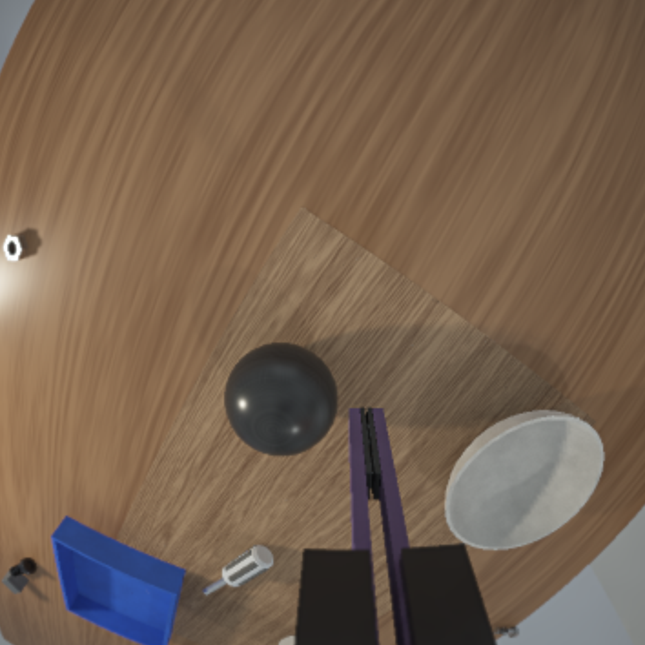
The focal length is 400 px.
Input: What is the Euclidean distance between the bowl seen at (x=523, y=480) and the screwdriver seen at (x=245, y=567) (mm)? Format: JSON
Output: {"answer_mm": 262}
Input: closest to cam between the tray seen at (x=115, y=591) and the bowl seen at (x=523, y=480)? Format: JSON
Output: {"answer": "bowl"}
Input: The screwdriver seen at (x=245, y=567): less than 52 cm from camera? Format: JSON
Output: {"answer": true}
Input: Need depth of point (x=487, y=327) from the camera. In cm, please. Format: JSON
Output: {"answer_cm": 26.4}
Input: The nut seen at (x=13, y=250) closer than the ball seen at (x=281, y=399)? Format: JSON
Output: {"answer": false}
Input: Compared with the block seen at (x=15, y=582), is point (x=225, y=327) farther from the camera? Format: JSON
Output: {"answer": false}
